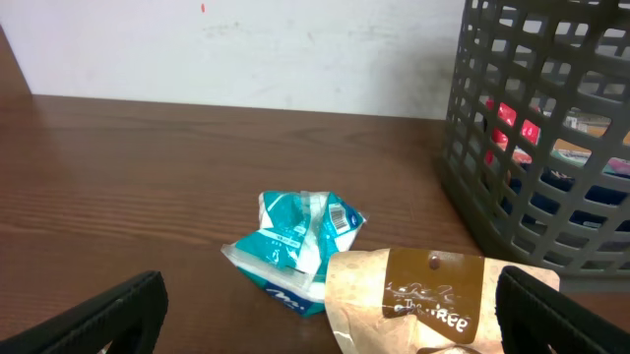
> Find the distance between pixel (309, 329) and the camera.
9.8 inches
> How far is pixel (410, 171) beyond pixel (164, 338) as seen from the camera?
14.3 inches
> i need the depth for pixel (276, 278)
9.4 inches
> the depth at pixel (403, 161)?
18.6 inches
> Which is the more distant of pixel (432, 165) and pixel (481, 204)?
pixel (432, 165)
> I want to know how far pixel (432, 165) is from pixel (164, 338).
17.3 inches
